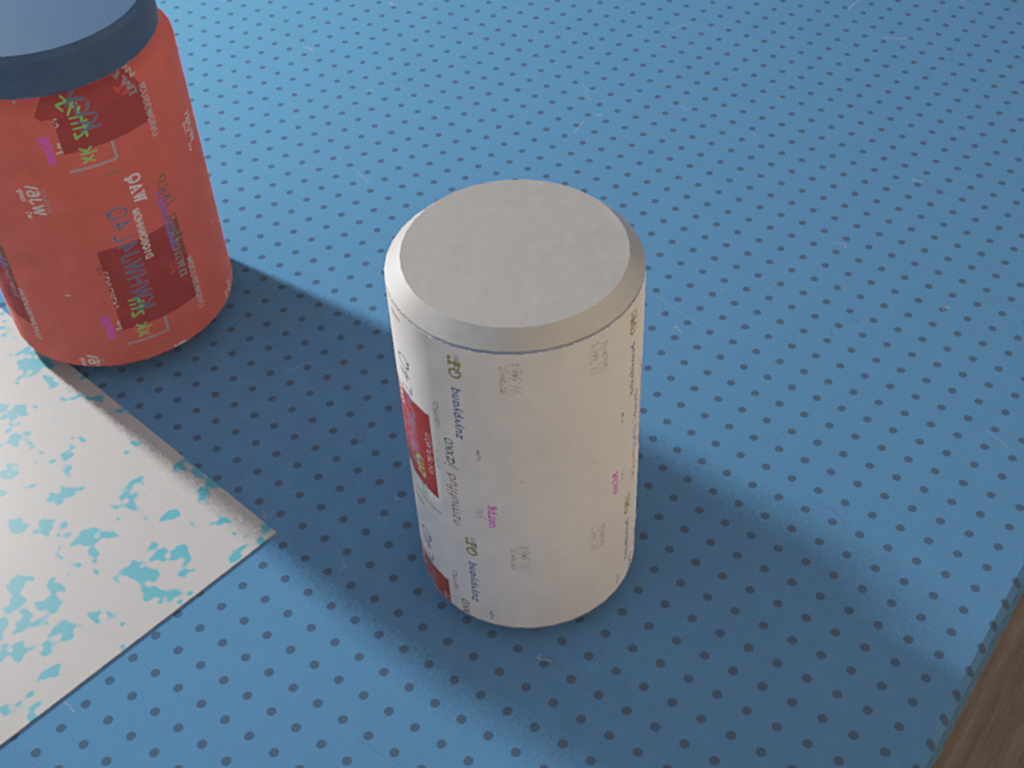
Quick one: depth of the can at <521, 395>? Roughly is fine.
326mm
Quick check: how far is the can at <521, 395> from the surface at <191, 68>? Roughly is fine.
372mm
Which is farther out, the surface at <977, 50> or the surface at <14, 297>?
The surface at <977, 50>
camera to the surface at <207, 255> distance pls
Roughly is fine.
480mm
Range to the surface at <181, 308>? Roughly is fine.
477mm
i need the depth for the surface at <191, 68>
Roughly is fine.
629mm
For the surface at <786, 283> and the surface at <588, 510>, how much farther from the camera is the first? Roughly is fine.
141mm
